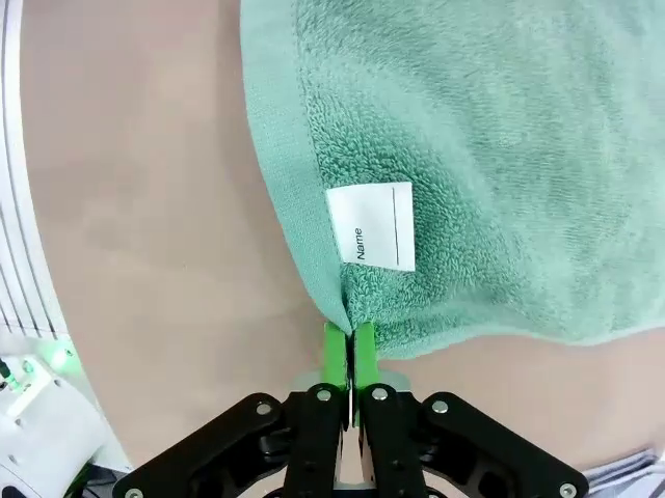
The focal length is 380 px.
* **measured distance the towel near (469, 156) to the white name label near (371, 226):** 4.9 cm.
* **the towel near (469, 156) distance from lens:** 13.8 cm.
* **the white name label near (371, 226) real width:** 2.9 cm.
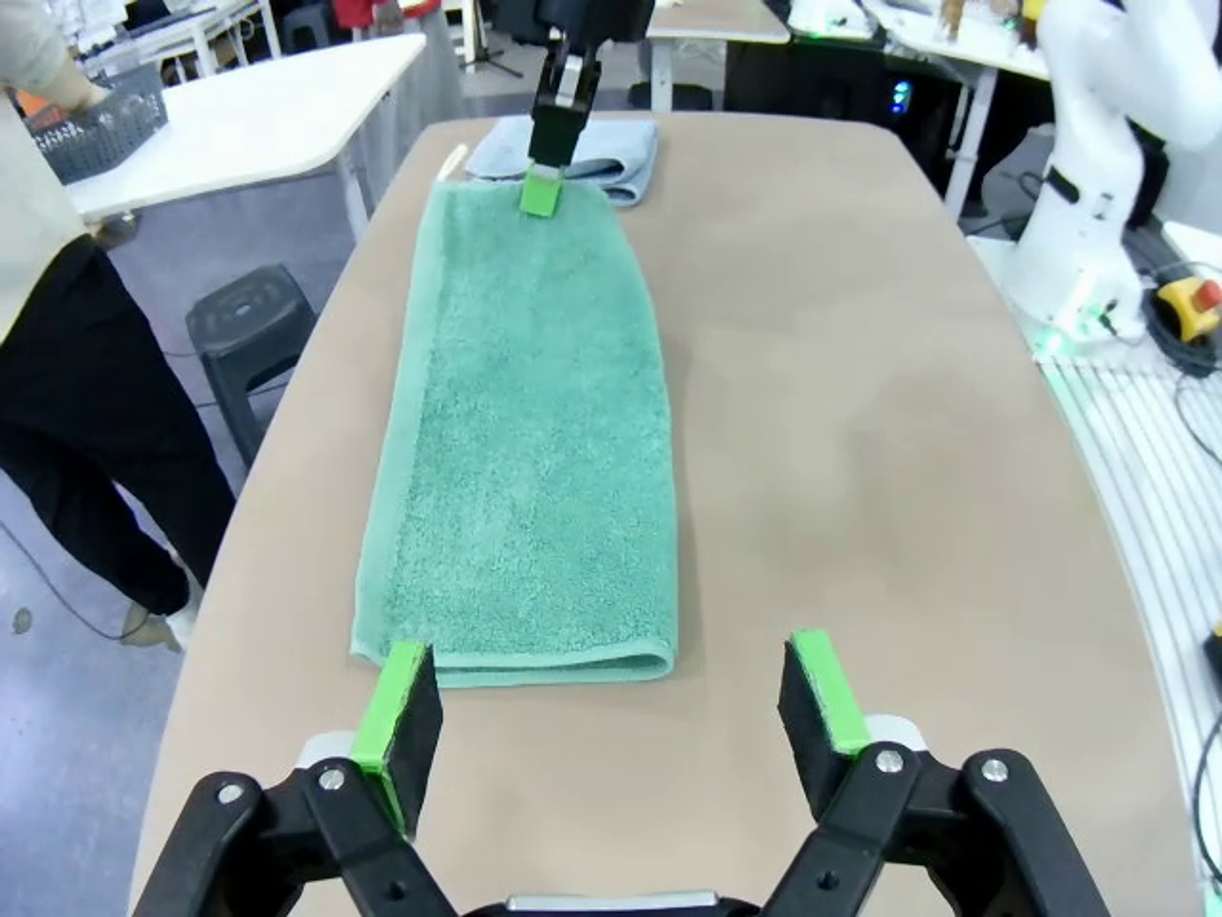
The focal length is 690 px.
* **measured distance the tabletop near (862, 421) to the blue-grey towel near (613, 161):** 37.1 cm.
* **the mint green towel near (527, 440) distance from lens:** 44.0 cm.
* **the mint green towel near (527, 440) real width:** 18.6 cm.
